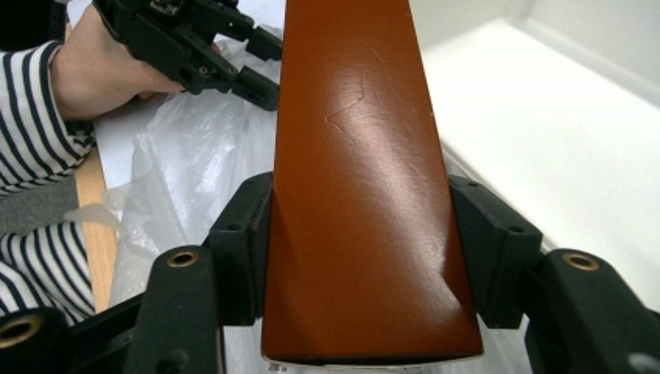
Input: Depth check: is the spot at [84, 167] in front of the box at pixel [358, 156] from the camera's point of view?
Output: No.
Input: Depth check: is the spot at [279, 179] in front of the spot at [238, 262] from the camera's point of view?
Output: No.
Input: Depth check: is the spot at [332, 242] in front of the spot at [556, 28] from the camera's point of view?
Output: Yes.
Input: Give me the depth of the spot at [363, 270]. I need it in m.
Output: 0.081
